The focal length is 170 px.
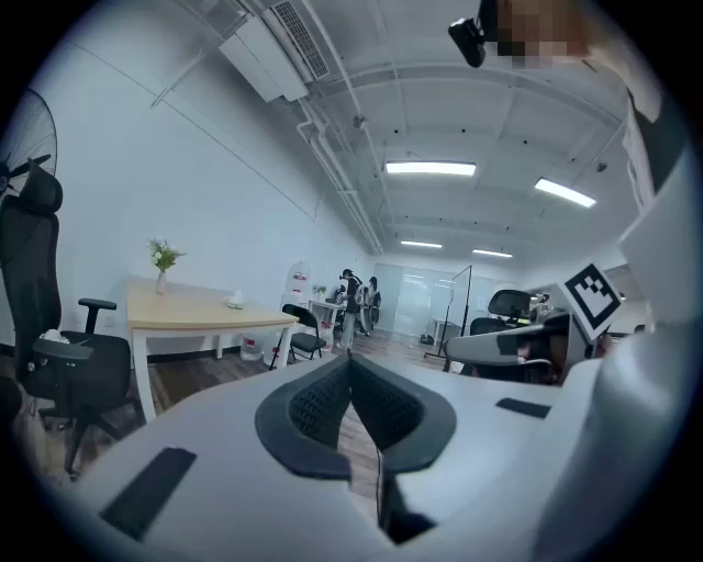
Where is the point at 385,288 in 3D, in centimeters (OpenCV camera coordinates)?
(115.6, 34.8, 544.4)

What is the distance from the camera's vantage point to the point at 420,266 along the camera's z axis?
524.1 cm

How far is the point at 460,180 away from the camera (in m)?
2.739

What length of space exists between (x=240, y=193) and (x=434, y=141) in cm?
278.9

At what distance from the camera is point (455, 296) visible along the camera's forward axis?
8.578 ft

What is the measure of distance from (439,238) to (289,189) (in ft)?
16.089

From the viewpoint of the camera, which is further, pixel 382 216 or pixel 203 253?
pixel 382 216

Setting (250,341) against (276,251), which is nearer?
(250,341)

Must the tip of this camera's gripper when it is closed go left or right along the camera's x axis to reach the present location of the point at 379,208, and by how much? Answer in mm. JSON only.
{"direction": "right", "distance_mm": 780}

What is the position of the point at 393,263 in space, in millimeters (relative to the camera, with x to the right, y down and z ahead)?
(1474, -469, 5498)

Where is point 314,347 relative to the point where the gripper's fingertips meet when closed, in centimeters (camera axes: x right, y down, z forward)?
(-36.1, 64.0, 144.0)

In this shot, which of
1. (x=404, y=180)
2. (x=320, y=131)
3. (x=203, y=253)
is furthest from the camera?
(x=404, y=180)

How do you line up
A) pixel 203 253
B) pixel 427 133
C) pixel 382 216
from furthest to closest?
pixel 382 216 → pixel 427 133 → pixel 203 253

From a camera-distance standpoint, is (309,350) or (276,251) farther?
(276,251)

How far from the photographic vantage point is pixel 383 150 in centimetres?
229.2

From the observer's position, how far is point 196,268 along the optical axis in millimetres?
1179

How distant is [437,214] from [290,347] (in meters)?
4.665

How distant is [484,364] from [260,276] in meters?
2.173

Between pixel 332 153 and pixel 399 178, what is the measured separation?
1.986m

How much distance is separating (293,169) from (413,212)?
11.379 feet

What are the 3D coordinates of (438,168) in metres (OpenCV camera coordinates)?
(1.106, -1.371, 1.704)

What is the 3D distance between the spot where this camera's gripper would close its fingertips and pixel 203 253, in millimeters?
1784

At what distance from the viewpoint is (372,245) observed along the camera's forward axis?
4.903 meters

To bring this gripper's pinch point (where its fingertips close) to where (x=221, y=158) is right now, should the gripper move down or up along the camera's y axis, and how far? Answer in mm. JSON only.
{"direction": "up", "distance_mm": 1205}

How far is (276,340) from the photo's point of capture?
5.524 feet

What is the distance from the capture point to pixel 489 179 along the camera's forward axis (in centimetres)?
237.3

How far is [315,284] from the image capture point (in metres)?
3.069
